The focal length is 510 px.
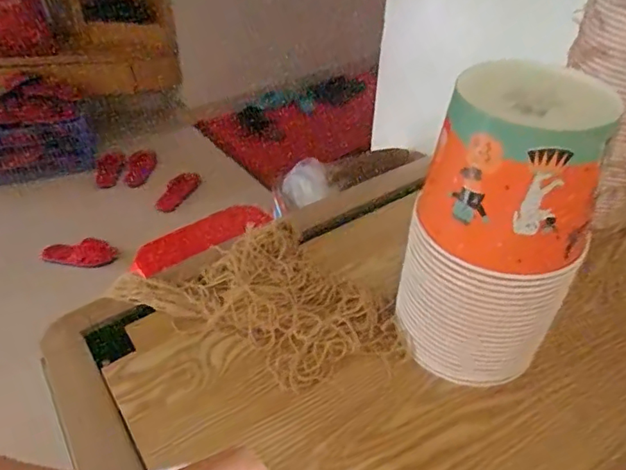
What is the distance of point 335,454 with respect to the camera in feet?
1.62

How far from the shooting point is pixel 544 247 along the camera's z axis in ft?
1.38

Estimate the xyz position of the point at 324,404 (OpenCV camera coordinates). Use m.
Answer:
(0.012, 0.178, 0.532)

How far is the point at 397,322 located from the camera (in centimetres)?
59.1

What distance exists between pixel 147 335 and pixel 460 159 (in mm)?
406

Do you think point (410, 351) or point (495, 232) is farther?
point (410, 351)

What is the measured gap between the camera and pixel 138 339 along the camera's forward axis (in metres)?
0.59

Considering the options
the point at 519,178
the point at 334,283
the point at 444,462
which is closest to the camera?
the point at 519,178

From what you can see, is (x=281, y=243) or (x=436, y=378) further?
(x=281, y=243)

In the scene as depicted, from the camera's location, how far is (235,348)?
0.58 meters

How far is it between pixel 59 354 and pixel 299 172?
73.8 centimetres

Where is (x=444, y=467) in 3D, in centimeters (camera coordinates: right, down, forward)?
(12.6, 22.3, 48.6)

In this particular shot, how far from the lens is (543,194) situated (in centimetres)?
39.5

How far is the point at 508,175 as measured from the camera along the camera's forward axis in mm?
396

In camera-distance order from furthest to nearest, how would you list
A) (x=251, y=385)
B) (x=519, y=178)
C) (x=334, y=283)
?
(x=334, y=283) → (x=251, y=385) → (x=519, y=178)

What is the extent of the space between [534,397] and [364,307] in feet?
0.68

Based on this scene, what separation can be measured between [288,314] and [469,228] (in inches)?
9.67

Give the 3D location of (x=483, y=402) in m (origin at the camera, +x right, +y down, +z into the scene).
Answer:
(0.180, 0.177, 0.534)

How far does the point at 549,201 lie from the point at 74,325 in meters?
0.54

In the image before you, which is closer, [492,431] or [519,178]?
[519,178]

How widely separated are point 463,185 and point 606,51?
36.4 cm

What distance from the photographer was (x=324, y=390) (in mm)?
543

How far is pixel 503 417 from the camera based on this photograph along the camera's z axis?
0.52 meters
